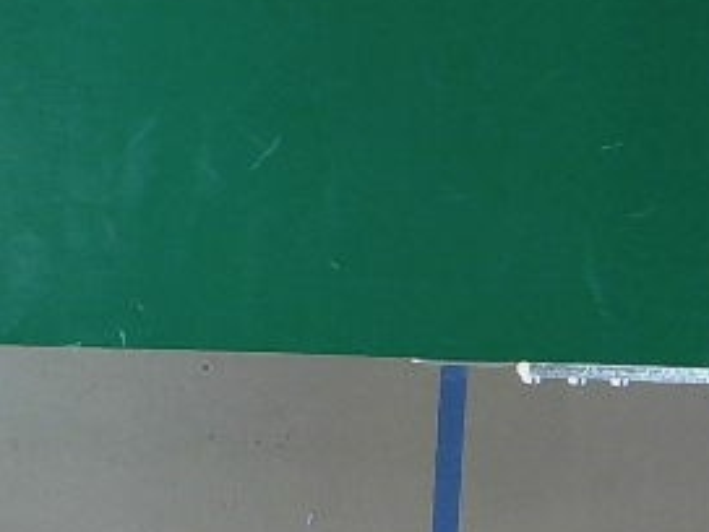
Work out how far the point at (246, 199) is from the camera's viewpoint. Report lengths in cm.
Around 36.9 centimetres.
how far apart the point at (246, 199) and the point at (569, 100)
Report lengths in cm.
Best guess: 10.4 centimetres.
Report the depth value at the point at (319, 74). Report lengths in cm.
Around 36.3 centimetres.
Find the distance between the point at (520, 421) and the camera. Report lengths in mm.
Somewhere near 459 millimetres.
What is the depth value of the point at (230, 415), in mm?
I'd estimate 452 millimetres.
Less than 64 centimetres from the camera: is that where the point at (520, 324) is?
Yes
